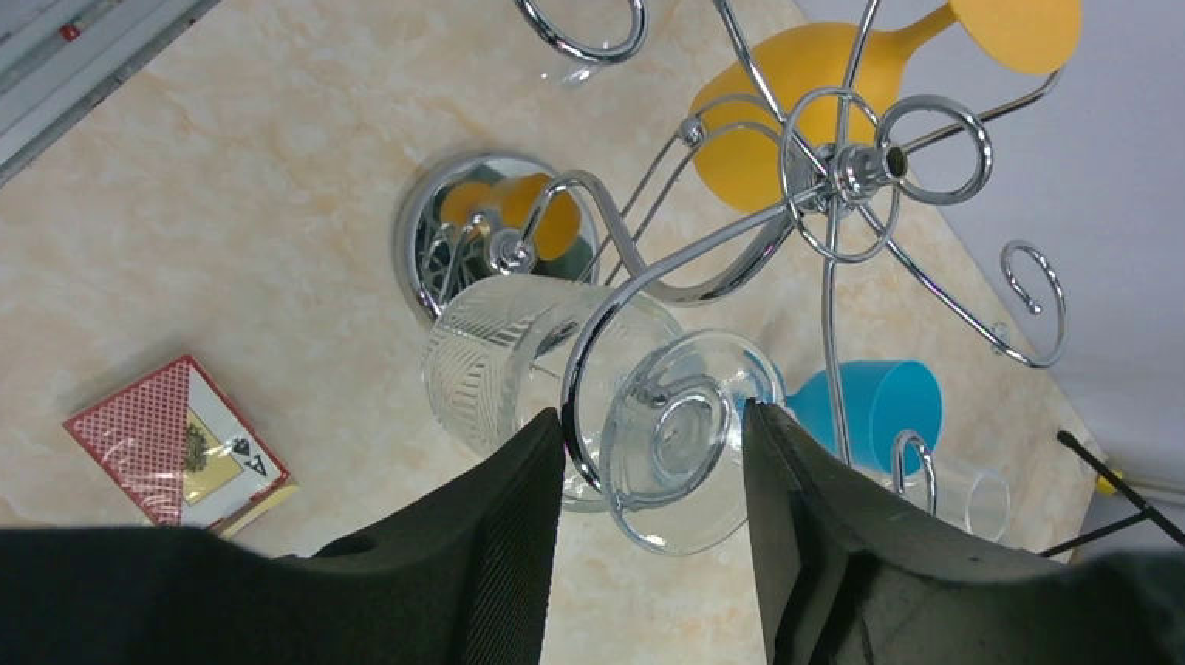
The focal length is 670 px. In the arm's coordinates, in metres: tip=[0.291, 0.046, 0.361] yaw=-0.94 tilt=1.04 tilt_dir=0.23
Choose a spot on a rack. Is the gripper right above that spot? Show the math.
Rack: at (843, 170)
Going straight down, the gripper lands at: (644, 417)
Offset right in the image: about 0.075 m
Offset up in the image: about 0.073 m
Image right, in the arm's axes = (cos(yaw), sin(yaw)) = (cos(-0.94), sin(-0.94)) = (0.590, -0.808)
Image up, in the arm's axes = (-sin(yaw), cos(yaw)) = (0.808, 0.590)
Move = offset right * image right + offset up * image up = 0.075 * (0.590, -0.808) + 0.073 * (0.808, 0.590) = (0.103, -0.018) m
Goal = tip + move = (0.291, 0.046) + (0.103, -0.018) = (0.394, 0.028) m
Distance to move = sqrt(0.103^2 + (-0.018)^2) = 0.105 m
Lined up (within 0.02 m)? 0.105 >= 0.02, so no
